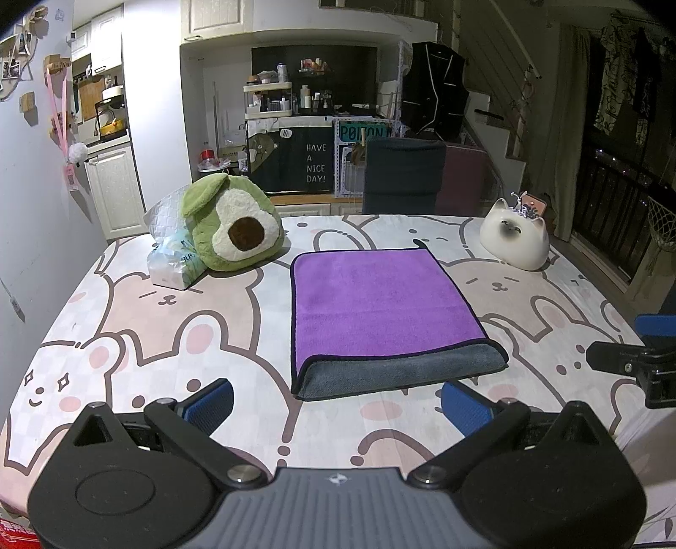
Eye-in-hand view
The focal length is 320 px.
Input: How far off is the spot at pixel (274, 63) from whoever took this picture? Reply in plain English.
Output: Seen from the camera, the spot at pixel (274, 63) lies at a depth of 1.81 m.
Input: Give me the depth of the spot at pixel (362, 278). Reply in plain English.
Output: The camera is separated from the spot at pixel (362, 278) by 0.56 m.
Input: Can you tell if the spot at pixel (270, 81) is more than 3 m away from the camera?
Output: No.
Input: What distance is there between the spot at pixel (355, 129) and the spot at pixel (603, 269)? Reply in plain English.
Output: A straight line from the spot at pixel (355, 129) to the spot at pixel (603, 269) would be 2.42 m long.
